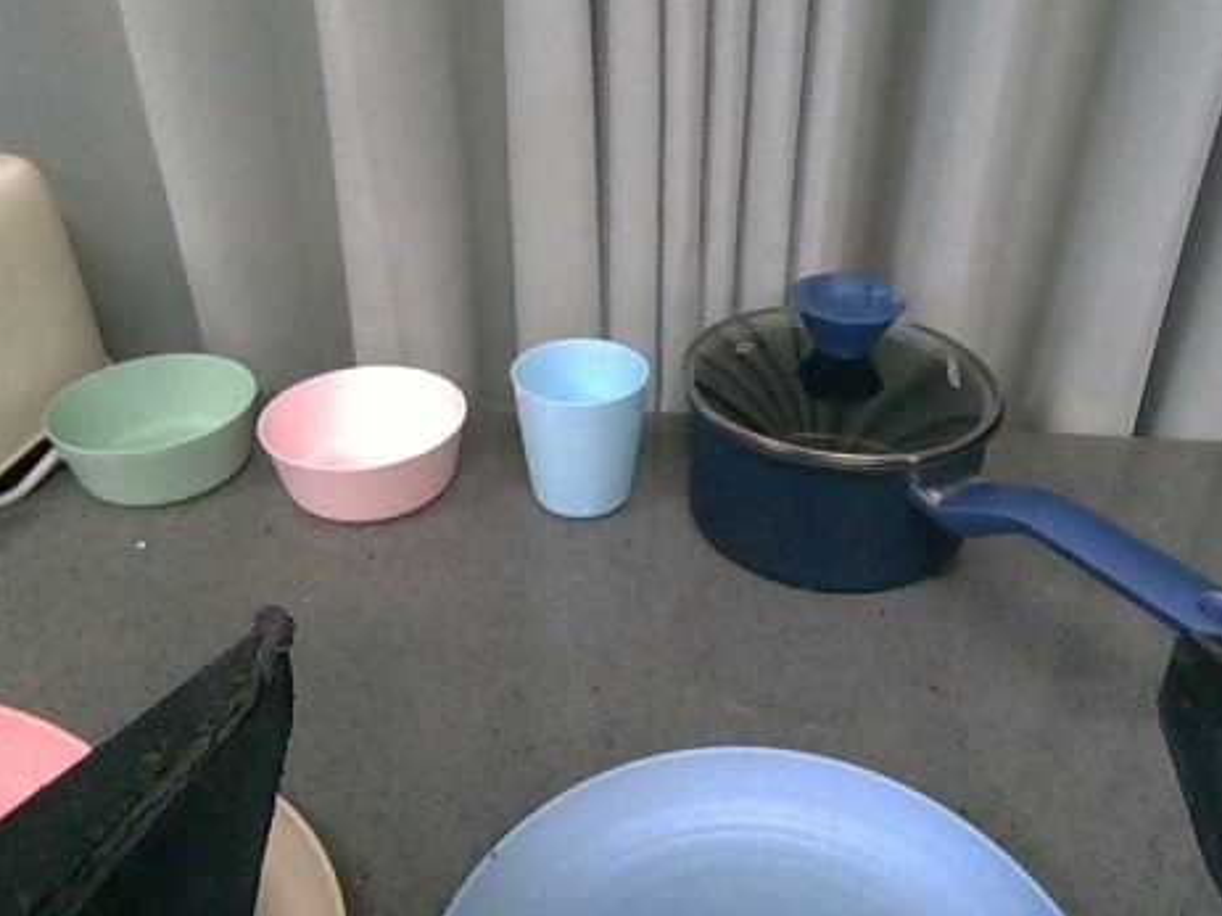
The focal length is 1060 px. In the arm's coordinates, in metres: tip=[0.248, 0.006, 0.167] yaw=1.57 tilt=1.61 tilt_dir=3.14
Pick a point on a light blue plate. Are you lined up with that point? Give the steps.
Light blue plate: pixel (764, 914)
Going straight down, the gripper lands: below the image
Offset right in the image ≈ 0.033 m
Offset up in the image ≈ 0.174 m
Image right, in the arm's axes = (cos(yaw), sin(yaw)) = (cos(1.57), sin(1.57)) = (0.001, 1.000)
Image up, in the arm's axes = (-sin(yaw), cos(yaw)) = (-1.000, 0.001)
Move = offset right * image right + offset up * image up = 0.033 * (0.001, 1.000) + 0.174 * (-1.000, 0.001) = (-0.174, 0.033) m
Target = tip + move = (0.248, 0.006) + (-0.174, 0.033) = (0.074, 0.039) m
Distance to move = sqrt((-0.174)^2 + 0.033^2) = 0.177 m
Lined up (within 0.02 m)? 0.177 >= 0.02, so no
